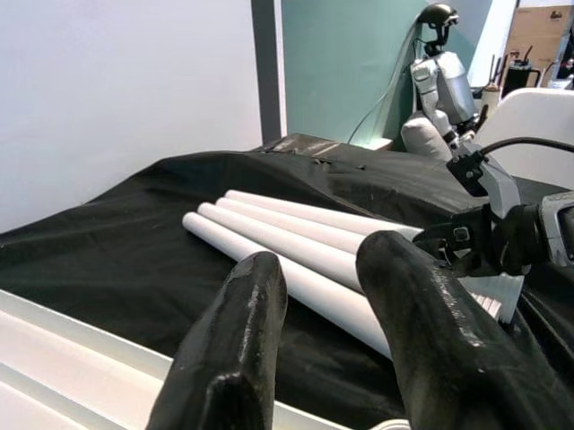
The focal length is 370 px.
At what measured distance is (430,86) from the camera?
1.528 metres

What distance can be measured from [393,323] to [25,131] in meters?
0.634

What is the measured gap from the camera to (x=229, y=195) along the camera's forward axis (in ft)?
1.789

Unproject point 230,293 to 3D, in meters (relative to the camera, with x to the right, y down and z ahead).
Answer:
(-0.012, 0.016, 0.075)

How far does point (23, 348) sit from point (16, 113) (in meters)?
0.376

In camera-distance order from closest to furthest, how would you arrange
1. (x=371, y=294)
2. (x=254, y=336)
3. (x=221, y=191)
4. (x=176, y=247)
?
1. (x=254, y=336)
2. (x=371, y=294)
3. (x=176, y=247)
4. (x=221, y=191)

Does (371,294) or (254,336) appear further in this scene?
(371,294)

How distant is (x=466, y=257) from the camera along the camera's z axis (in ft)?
1.072

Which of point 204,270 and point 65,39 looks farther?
point 65,39

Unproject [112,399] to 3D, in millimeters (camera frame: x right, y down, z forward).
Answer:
(-133, 138, 268)

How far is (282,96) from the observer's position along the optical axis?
2.989 feet

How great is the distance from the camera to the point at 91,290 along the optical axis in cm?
39.4

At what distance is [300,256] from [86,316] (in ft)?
0.740

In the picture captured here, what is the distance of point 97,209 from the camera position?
54.5 cm

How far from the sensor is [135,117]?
66.6 cm

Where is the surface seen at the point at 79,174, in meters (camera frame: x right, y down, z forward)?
(-0.361, -0.069, 0.613)

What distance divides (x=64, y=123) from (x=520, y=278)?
0.653 metres

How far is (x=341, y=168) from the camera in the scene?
62.9 centimetres

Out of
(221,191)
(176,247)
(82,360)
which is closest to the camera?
(82,360)

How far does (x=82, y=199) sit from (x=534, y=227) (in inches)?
25.80

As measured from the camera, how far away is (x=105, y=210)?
1.772 ft

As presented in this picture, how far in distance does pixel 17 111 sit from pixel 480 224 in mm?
619

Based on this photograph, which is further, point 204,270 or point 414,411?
point 204,270
